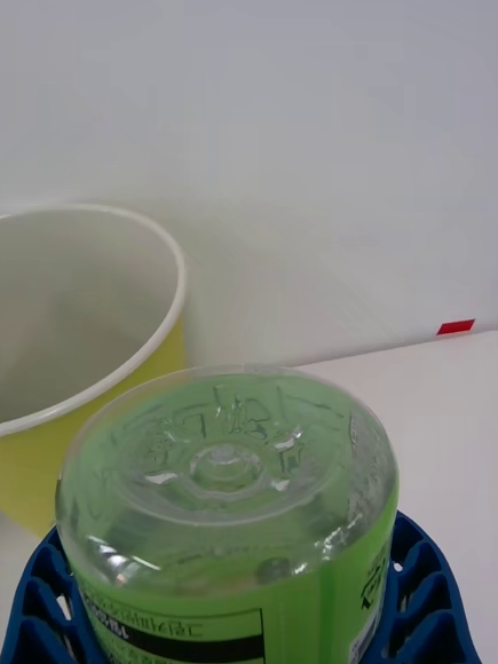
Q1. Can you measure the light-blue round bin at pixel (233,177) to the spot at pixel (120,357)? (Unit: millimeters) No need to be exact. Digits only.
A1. not in frame

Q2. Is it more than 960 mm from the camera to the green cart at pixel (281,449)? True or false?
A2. green cart not found

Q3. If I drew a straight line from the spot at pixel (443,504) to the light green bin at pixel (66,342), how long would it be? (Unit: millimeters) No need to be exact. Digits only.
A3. 374

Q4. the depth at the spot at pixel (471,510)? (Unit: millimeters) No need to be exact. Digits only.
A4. 397

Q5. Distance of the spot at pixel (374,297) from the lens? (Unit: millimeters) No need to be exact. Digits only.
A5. 487

